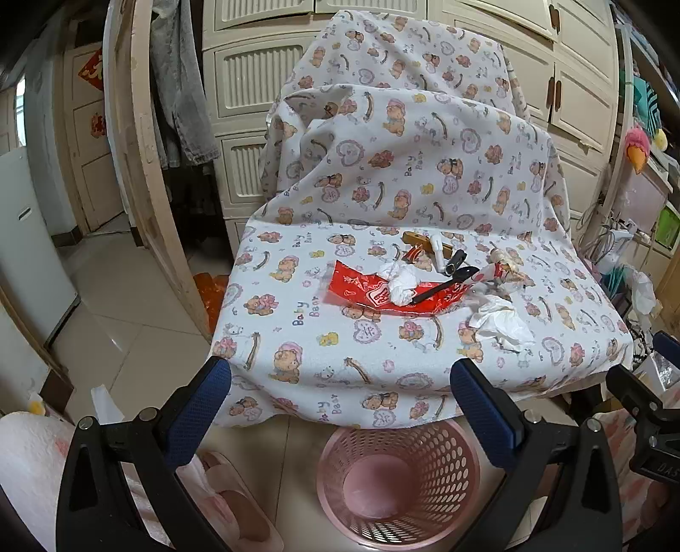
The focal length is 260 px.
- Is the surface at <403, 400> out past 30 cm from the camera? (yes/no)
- No
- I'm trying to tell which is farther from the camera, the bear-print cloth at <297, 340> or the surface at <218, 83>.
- Looks like the surface at <218, 83>.
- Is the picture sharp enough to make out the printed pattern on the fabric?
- Yes, the pattern is clear enough to make out.
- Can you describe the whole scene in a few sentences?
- A surface draped in a white cartoon-print cloth holds a small pile of litter, including a red wrapper and crumpled tissues. A pink plastic basket sits on the tiled floor in front of it, and cream-coloured cabinets stand behind. Black gripper jaws with dark blue pads reach in from the bottom of the view.
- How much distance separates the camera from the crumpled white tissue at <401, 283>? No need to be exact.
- 24 cm from the camera.
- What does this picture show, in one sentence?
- It shows a cluttered room where gripper jaws face a cloth-covered surface with scraps of rubbish on it and a pink basket below.
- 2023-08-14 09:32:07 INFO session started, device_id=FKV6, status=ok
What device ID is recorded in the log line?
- FKV6
